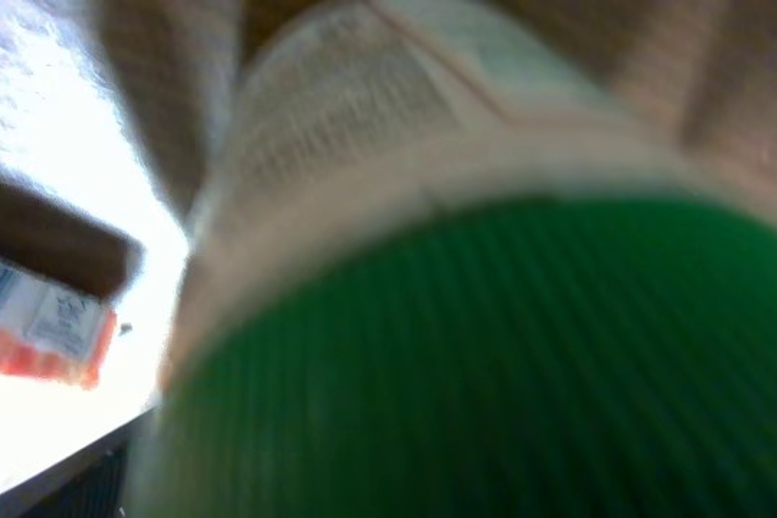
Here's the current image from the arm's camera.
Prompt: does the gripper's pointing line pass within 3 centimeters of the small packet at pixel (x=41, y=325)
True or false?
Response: false

